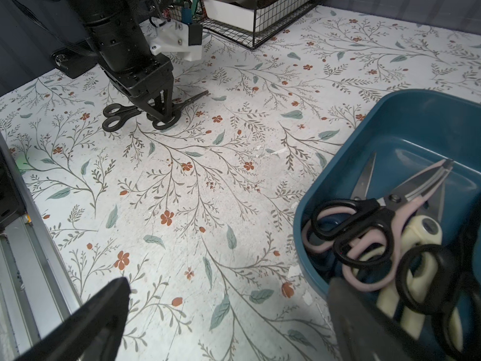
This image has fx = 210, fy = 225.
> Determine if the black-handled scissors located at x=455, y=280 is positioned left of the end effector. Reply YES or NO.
NO
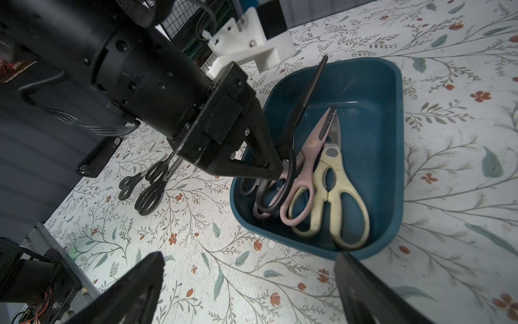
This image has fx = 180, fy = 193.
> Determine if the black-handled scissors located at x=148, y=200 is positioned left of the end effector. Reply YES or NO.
YES
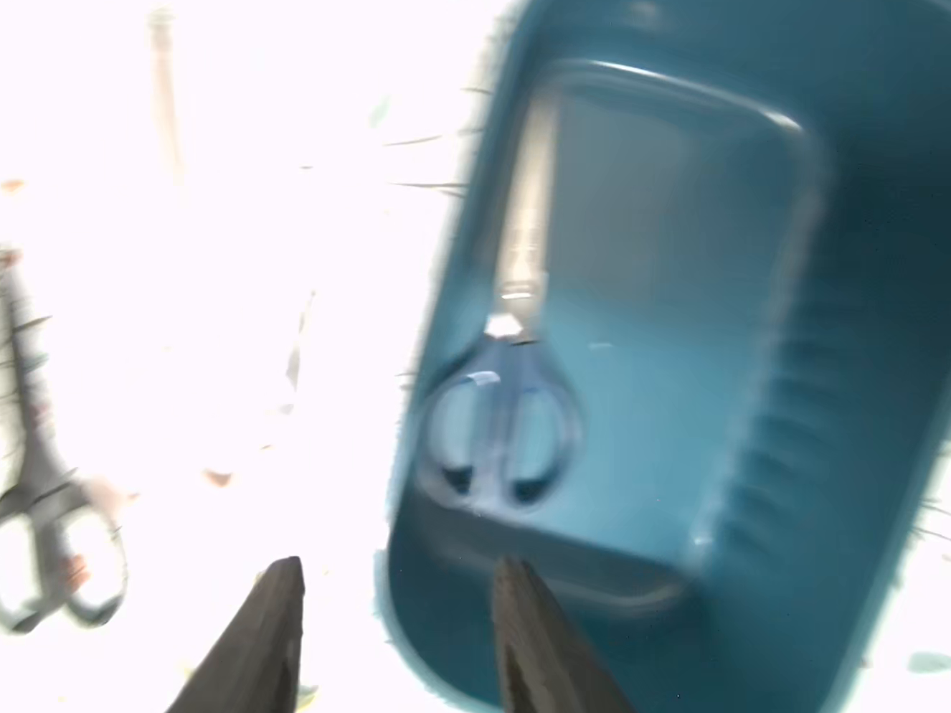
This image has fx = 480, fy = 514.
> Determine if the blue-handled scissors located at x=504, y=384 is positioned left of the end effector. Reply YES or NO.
NO
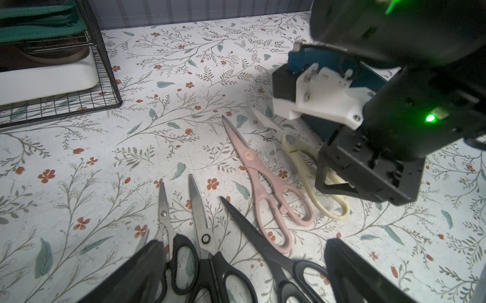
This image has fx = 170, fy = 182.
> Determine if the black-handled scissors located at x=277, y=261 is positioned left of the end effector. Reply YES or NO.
NO
